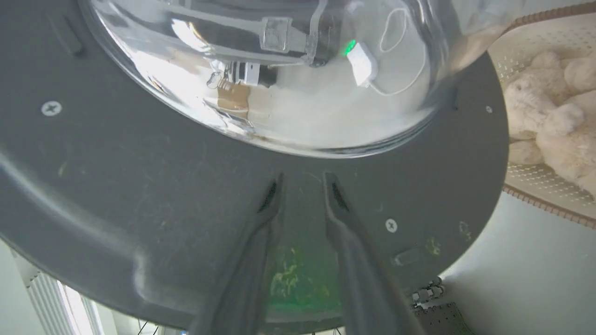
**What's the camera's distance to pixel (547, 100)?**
The camera is 29.2 centimetres from pixel (547, 100).

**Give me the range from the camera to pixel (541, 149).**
Roughly 32.1 centimetres.

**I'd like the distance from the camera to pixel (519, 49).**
Depth: 35.1 centimetres.

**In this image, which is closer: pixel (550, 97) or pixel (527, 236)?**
pixel (550, 97)

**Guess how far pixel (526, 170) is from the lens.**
Roughly 35.2 centimetres from the viewpoint.

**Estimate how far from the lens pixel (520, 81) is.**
It's 32.9 centimetres away.

